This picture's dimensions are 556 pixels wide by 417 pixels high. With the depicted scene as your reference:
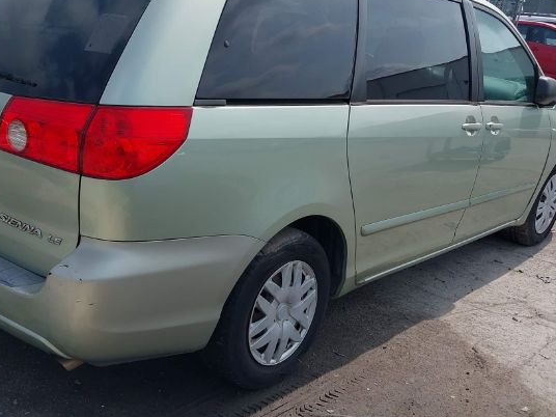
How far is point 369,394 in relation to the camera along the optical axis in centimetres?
334

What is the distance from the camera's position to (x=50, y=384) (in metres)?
3.02

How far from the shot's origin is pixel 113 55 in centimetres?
247

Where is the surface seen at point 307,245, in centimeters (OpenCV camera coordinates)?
(12, 16, 315)

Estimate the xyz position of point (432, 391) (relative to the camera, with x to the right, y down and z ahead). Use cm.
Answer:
(70, 84, 346)

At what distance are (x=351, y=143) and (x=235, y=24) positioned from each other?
78cm

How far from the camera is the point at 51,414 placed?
112 inches

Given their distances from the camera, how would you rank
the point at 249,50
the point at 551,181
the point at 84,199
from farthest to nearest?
the point at 551,181, the point at 249,50, the point at 84,199

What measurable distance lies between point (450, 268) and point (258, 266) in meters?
2.51

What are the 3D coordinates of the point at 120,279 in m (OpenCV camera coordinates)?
(-0.53, 0.24, 2.43)

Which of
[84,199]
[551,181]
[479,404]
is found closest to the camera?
[84,199]

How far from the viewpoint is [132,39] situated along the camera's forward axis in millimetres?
2476

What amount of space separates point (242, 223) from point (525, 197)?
3.06 m

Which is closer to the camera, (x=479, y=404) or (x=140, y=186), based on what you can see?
(x=140, y=186)

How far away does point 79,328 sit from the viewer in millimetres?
2454

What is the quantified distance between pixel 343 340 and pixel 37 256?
1.80 metres

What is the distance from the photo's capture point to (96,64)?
2.47 metres

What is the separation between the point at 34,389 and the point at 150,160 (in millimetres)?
1197

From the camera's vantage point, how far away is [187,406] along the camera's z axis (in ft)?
9.99

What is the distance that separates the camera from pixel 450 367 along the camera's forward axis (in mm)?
3704

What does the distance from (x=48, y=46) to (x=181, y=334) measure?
117 cm

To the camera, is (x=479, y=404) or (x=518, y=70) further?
(x=518, y=70)

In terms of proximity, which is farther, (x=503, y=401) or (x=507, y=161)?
(x=507, y=161)
